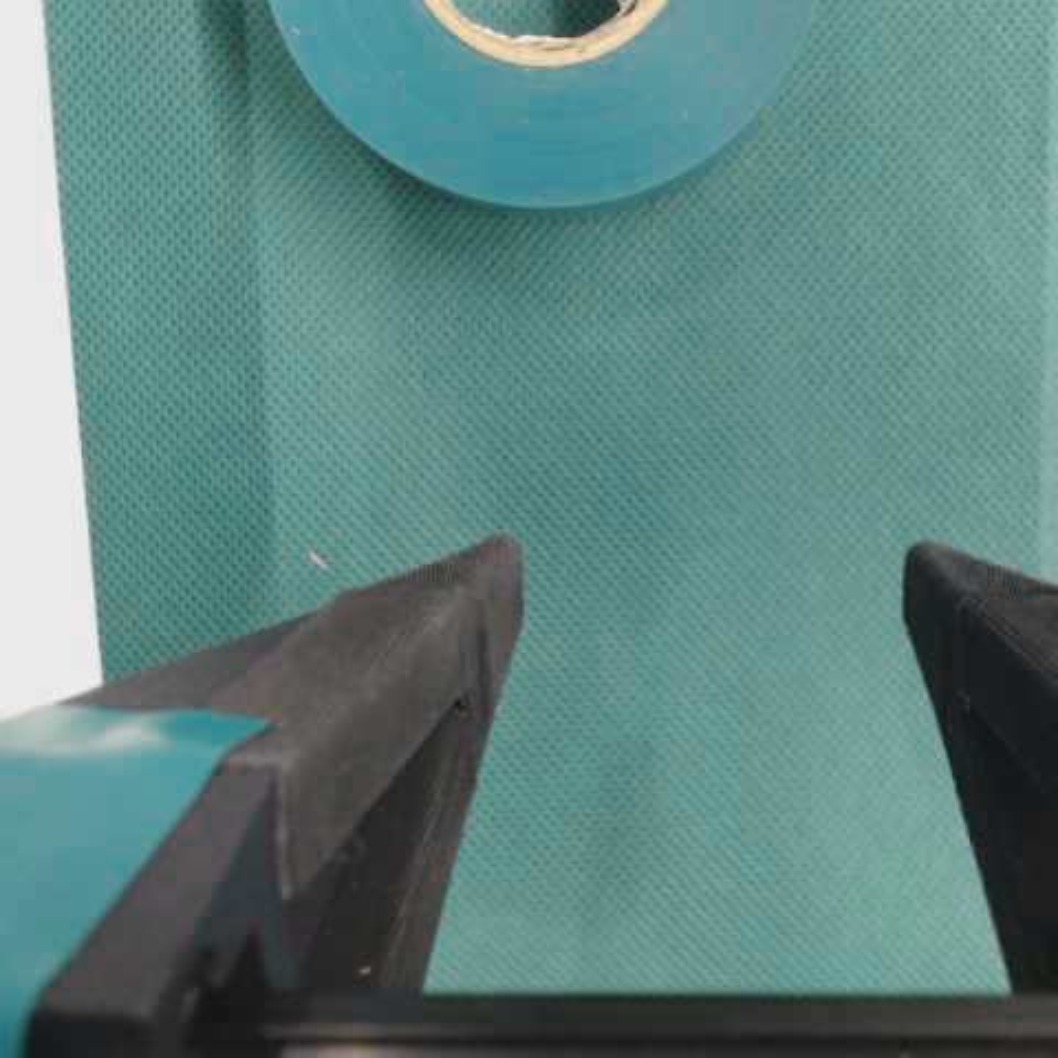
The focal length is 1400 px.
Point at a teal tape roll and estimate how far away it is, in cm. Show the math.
Pixel: (596, 120)
Edge pixels: (325, 103), (765, 103)
Apparent span = 765 − 325 = 440 px
Physical span ≈ 5.5 cm
Depth = focal length × physical span ÷ apparent span = 1400 × 5.5 ÷ 440 = 17.5 cm
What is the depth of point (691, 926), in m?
0.206
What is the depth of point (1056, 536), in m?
0.202
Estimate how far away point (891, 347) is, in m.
0.198
